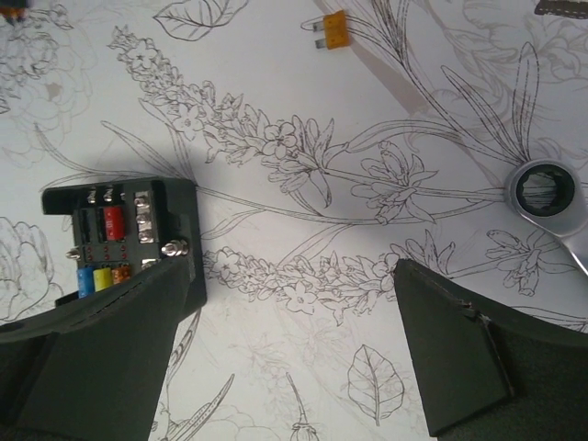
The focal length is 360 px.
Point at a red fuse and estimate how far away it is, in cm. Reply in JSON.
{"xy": [113, 213], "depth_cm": 20.9}
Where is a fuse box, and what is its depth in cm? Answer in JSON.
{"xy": [131, 224], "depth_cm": 21.5}
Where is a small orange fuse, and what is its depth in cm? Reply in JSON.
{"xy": [333, 25], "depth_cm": 20.1}
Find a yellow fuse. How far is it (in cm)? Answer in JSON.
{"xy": [103, 276], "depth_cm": 21.5}
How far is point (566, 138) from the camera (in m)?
0.18
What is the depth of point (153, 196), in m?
0.21
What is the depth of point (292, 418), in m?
0.23
